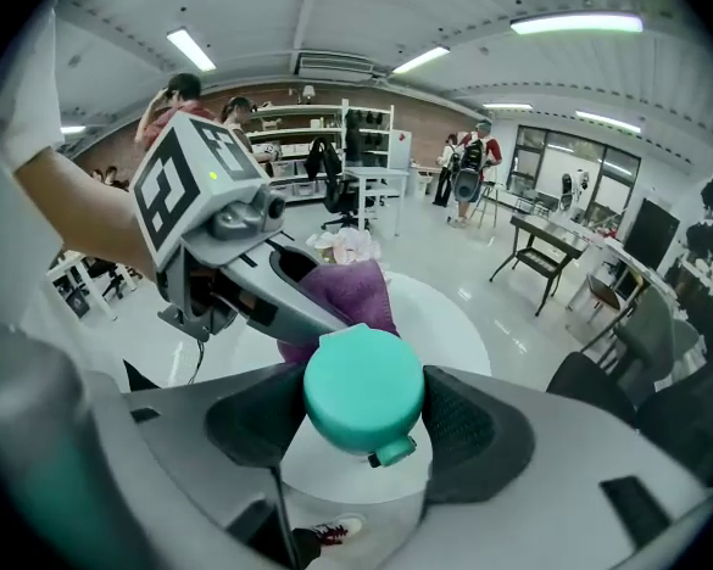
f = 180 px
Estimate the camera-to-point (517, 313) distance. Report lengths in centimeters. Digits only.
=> 123
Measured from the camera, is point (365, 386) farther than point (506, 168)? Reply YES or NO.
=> NO.
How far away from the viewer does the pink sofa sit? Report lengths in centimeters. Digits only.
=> No pink sofa in view.
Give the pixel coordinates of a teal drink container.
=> (363, 391)
